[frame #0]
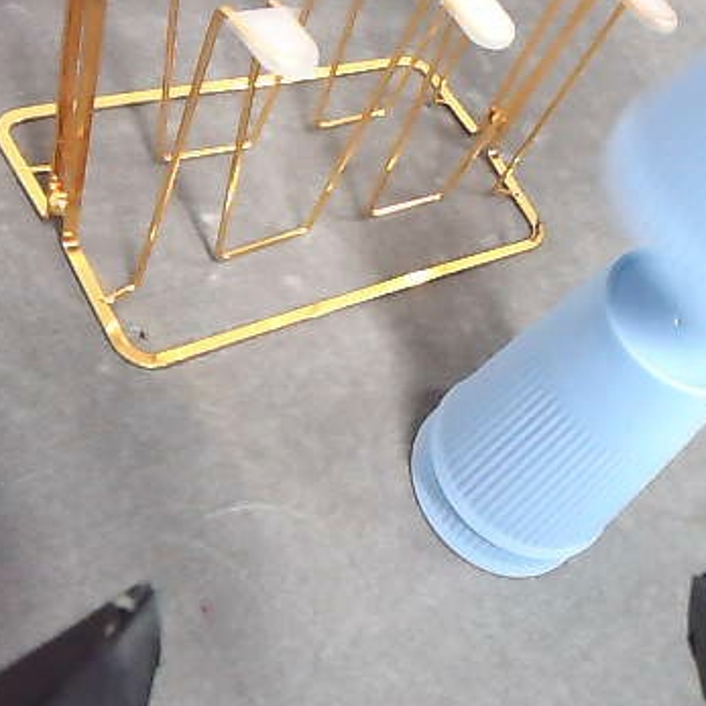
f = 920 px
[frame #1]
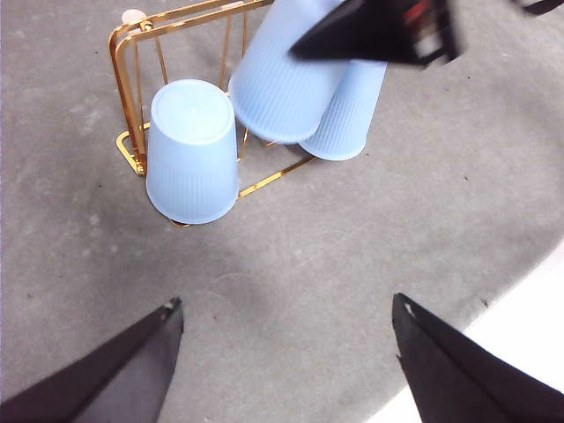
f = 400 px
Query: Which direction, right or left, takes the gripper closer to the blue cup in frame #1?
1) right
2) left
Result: 2)
